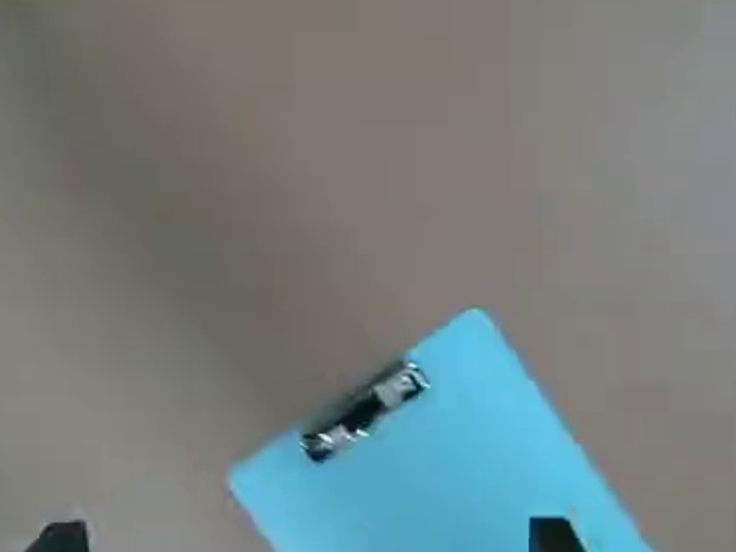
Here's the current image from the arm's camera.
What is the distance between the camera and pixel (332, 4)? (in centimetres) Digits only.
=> 52.0
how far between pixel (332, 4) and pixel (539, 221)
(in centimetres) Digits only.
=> 20.6
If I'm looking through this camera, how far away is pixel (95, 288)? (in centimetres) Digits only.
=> 54.5
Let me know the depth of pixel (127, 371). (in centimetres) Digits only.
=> 54.9
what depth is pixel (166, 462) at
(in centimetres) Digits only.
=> 55.3
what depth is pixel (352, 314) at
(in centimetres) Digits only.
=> 53.9
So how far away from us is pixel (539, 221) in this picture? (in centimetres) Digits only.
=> 52.7
